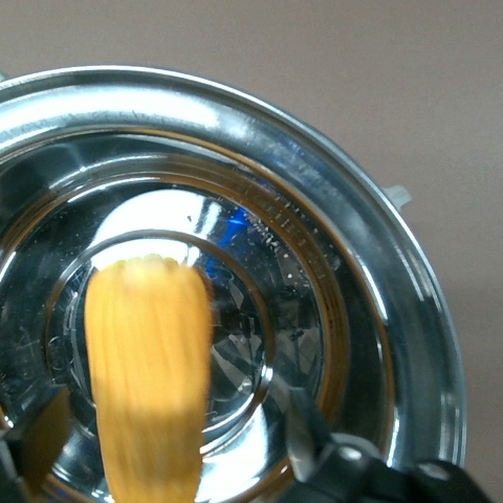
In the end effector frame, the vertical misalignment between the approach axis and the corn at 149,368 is 1.2 cm up.
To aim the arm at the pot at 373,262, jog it 6.7 cm right and 5.9 cm up.
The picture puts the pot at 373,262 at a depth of 13.9 cm.
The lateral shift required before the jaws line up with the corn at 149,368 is 1.3 cm left.
